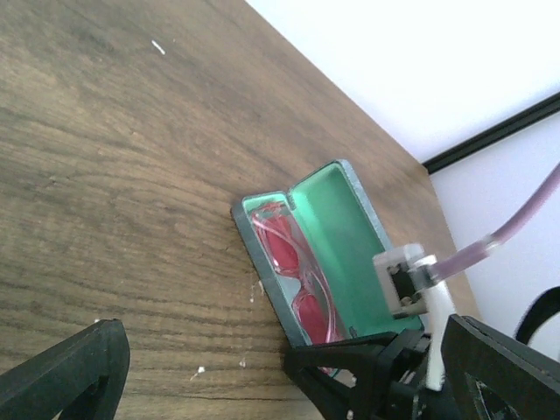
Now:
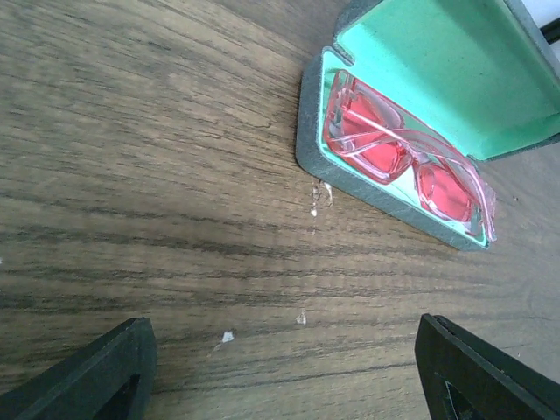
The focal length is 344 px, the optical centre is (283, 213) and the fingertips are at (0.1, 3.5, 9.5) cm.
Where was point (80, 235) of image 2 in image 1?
[132, 311]
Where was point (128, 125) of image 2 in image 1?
[154, 253]
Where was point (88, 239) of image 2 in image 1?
[136, 313]
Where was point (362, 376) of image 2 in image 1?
[280, 403]
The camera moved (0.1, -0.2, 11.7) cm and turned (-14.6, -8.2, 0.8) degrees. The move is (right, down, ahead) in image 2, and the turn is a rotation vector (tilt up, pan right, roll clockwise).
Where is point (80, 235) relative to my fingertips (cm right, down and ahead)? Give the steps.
Match in image 1: (132, 311)
Lens distortion: small
Corrected for the turn = (132, 311) rotated by (14.6, 8.2, -0.8) degrees = (193, 220)
Shift in x = 193 - 80 = 113 px
Pixels from centre = 193 - 283 = -90 px
Depth = (focal length × move right - pixels from centre × move ahead) / shift = (344 × 0.1 - (-90) × 11.7) / 113 = (34.4 - (-1053)) / 113 = 1087.4 / 113 = 9.6 cm
Right of the camera = (x - centre x) × depth / focal length = (80 - 283) × 9.6 / 344 = -5.7 cm
Down from the camera = (y - centre y) × depth / focal length = (235 - 213) × 9.6 / 344 = 0.6 cm
Offset = (right, down, depth) - fingertips = (-5.7, 0.6, 9.6) - (0.1, 3.5, 9.5) = (-5.8, -2.9, 0.1) cm
Between the fingers? no
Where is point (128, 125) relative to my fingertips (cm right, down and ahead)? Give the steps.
Match in image 1: (154, 253)
Lens distortion: small
Corrected for the turn = (154, 253) rotated by (14.6, 8.2, -0.8) degrees = (208, 166)
Shift in x = 208 - 128 = 80 px
Pixels from centre = 208 - 283 = -75 px
Depth = (focal length × move right - pixels from centre × move ahead) / shift = (344 × 0.1 - (-75) × 11.7) / 80 = (34.4 - (-877.5)) / 80 = 911.9 / 80 = 11.4 cm
Right of the camera = (x - centre x) × depth / focal length = (128 - 283) × 11.4 / 344 = -5.1 cm
Down from the camera = (y - centre y) × depth / focal length = (125 - 213) × 11.4 / 344 = -2.9 cm
Offset = (right, down, depth) - fingertips = (-5.1, -2.9, 11.4) - (0.1, 3.5, 9.5) = (-5.2, -6.4, 1.9) cm
Between the fingers? no
